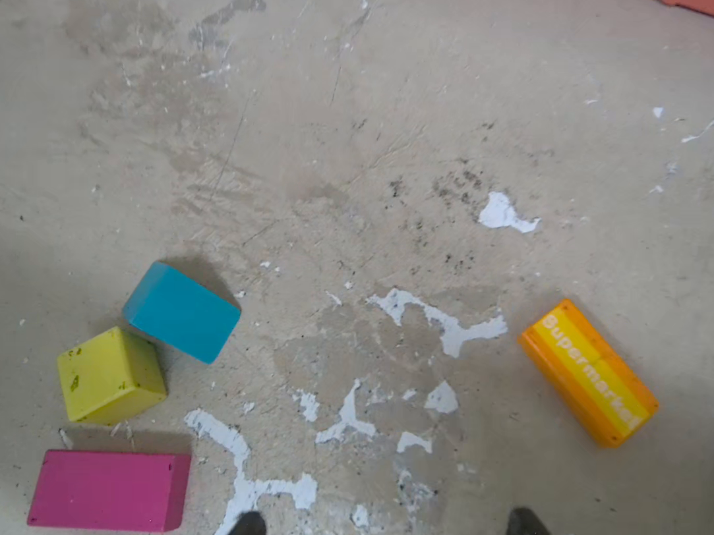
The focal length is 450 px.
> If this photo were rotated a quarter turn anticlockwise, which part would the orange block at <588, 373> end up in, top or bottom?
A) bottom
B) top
B) top
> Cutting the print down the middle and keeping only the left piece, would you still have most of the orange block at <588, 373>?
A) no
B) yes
A) no
